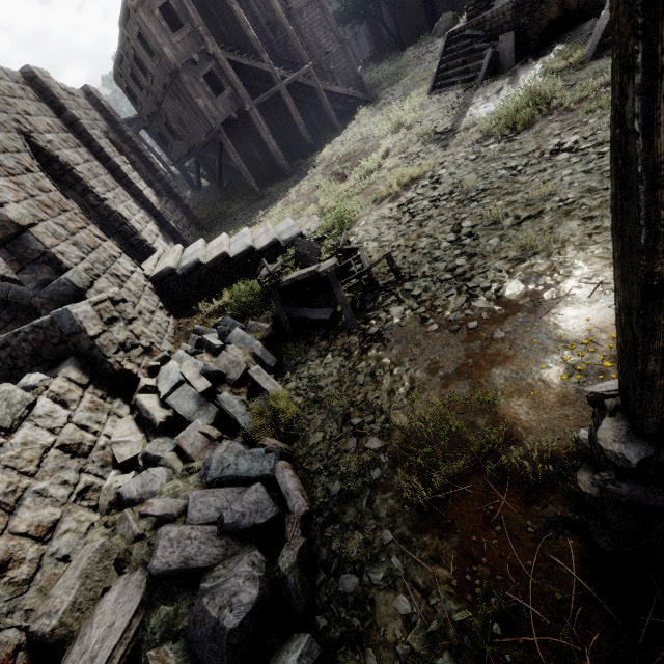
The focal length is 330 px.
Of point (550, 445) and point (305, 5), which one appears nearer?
point (550, 445)

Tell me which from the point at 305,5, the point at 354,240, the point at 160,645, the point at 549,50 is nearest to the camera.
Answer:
the point at 160,645

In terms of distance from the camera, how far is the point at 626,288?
1225 mm

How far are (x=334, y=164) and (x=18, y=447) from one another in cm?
1581

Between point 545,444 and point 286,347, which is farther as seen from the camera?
point 286,347

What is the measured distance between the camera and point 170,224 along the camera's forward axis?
1326cm

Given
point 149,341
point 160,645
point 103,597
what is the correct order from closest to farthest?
point 160,645 → point 103,597 → point 149,341

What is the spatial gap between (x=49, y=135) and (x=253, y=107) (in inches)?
444

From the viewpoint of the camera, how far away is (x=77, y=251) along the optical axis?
23.9 feet

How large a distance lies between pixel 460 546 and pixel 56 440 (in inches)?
200

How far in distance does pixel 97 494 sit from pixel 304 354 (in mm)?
3528

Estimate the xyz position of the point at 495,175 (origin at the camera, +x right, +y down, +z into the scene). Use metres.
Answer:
(3.34, -3.19, 6.78)

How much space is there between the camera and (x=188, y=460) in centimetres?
491

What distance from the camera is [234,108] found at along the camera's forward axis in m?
17.5

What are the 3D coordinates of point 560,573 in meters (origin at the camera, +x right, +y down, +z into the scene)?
(1.62, 1.71, 2.35)

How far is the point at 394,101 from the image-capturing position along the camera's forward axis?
1844cm

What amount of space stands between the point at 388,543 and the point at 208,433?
3.10 m

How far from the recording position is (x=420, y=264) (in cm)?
596

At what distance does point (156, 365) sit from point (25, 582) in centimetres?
359

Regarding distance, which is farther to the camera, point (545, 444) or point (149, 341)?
point (149, 341)

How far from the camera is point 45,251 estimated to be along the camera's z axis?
6523 millimetres

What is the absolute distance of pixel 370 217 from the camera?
8.66m

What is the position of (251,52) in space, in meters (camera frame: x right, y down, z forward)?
(-4.69, -16.30, 19.36)
